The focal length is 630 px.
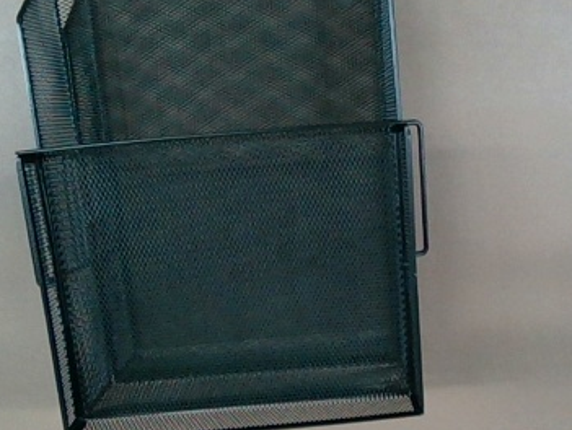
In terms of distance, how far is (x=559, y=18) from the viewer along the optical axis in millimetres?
522

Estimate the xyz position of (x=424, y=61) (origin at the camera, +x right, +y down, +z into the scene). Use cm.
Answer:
(11.9, -13.1, 53.4)

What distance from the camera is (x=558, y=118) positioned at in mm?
534

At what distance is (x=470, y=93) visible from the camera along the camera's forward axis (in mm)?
536

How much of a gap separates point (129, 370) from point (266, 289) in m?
0.14

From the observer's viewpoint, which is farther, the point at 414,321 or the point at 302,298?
the point at 302,298

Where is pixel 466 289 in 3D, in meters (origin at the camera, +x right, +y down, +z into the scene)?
(0.164, 0.067, 0.560)

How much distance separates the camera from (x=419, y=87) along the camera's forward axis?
1.763 ft

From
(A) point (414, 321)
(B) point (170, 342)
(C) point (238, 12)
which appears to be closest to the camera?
(A) point (414, 321)

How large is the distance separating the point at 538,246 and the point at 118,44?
0.41 meters

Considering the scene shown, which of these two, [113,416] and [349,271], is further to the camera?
[349,271]

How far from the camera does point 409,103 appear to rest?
0.54 metres

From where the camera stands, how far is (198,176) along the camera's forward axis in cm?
55.5

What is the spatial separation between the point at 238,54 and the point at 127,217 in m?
0.17

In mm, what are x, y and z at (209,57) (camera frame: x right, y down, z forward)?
(-64, -133, 542)

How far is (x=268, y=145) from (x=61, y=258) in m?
0.19

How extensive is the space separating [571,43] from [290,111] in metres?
0.25

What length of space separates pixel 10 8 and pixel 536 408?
0.58 meters

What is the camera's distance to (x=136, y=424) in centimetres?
43.9

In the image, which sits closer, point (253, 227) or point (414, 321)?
point (414, 321)

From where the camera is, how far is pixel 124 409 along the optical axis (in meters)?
0.46

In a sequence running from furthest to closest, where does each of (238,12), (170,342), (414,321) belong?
(170,342)
(238,12)
(414,321)

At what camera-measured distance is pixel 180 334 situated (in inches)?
22.70
